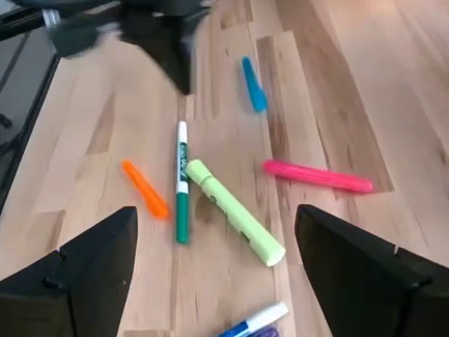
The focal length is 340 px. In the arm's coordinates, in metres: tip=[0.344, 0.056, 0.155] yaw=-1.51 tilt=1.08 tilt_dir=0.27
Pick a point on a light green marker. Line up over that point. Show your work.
Light green marker: at (271, 252)
Where the gripper would land: (291, 331)
Error right in the image: about -0.004 m
Error up in the image: about 0.050 m
Image right, in the arm's axes = (cos(yaw), sin(yaw)) = (cos(-1.51), sin(-1.51)) = (0.061, -0.998)
Image up, in the arm's axes = (-sin(yaw), cos(yaw)) = (0.998, 0.061)
Move = error right * image right + error up * image up = -0.004 * (0.061, -0.998) + 0.050 * (0.998, 0.061) = (0.050, 0.007) m
New position = tip + move = (0.344, 0.056) + (0.050, 0.007) = (0.394, 0.063) m
Distance to move = sqrt(0.050^2 + 0.007^2) = 0.050 m
Lined up to begin with (within 0.02 m)? 0.050 >= 0.02, so no
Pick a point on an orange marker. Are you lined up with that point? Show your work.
Orange marker: at (156, 203)
Where the gripper would land: (291, 331)
Error right in the image: about -0.103 m
Error up in the image: about 0.116 m
Image right, in the arm's axes = (cos(yaw), sin(yaw)) = (cos(-1.51), sin(-1.51)) = (0.061, -0.998)
Image up, in the arm's axes = (-sin(yaw), cos(yaw)) = (0.998, 0.061)
Move = error right * image right + error up * image up = -0.103 * (0.061, -0.998) + 0.116 * (0.998, 0.061) = (0.109, 0.110) m
New position = tip + move = (0.344, 0.056) + (0.109, 0.110) = (0.453, 0.166) m
Distance to move = sqrt(0.109^2 + 0.110^2) = 0.155 m
Lined up (within 0.02 m)? 0.155 >= 0.02, so no
